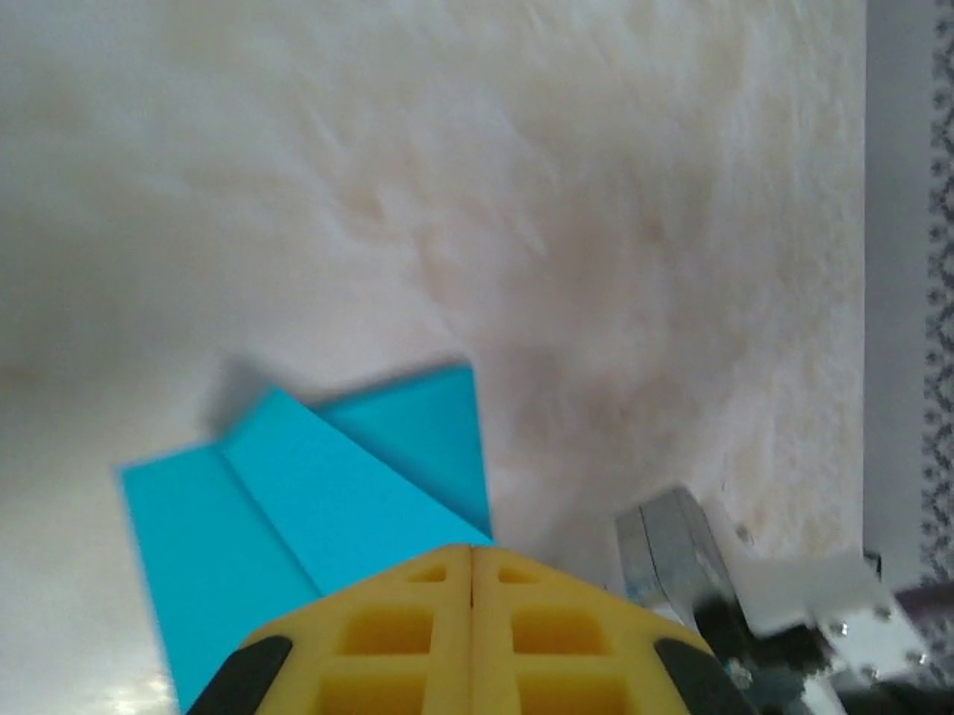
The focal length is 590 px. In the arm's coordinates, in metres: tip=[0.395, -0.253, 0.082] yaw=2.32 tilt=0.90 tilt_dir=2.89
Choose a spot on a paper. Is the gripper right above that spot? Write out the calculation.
Paper: at (298, 508)
Going straight down, the gripper lands at: (281, 505)
Offset right in the image ≈ 0.004 m
Offset up in the image ≈ -0.001 m
Image right, in the arm's axes = (cos(yaw), sin(yaw)) = (cos(2.32), sin(2.32)) = (-0.681, 0.732)
Image up, in the arm's axes = (-sin(yaw), cos(yaw)) = (-0.732, -0.681)
Move = offset right · image right + offset up · image up = 0.004 · (-0.681, 0.732) + (-0.001) · (-0.732, -0.681) = (-0.002, 0.004) m
New position = tip + move = (0.395, -0.253) + (-0.002, 0.004) = (0.393, -0.249) m
Distance to move = √((-0.002)² + 0.004²) = 0.004 m
Lined up (within 0.02 m)? 0.004 < 0.02, so yes
